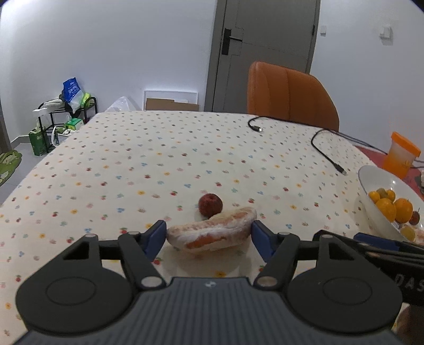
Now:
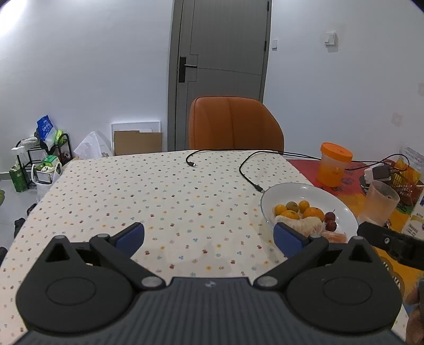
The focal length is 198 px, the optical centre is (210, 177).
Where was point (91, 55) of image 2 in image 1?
[127, 18]
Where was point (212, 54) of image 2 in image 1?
[259, 30]
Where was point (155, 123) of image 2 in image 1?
[192, 93]
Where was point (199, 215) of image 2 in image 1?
[285, 191]
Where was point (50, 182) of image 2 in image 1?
hidden
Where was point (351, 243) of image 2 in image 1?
on the gripper
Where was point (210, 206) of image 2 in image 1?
[295, 181]
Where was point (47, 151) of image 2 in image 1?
[71, 114]
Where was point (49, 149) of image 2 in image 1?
[74, 111]
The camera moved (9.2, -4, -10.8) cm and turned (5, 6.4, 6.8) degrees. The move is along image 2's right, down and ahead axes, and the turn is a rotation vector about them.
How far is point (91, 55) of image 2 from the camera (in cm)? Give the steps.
In image 1: (127, 18)
Lens distortion: too large to triangulate
Depth ≈ 120.9 cm
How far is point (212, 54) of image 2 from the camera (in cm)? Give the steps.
In image 1: (259, 30)
Lens distortion: too large to triangulate
Depth ≈ 145.4 cm
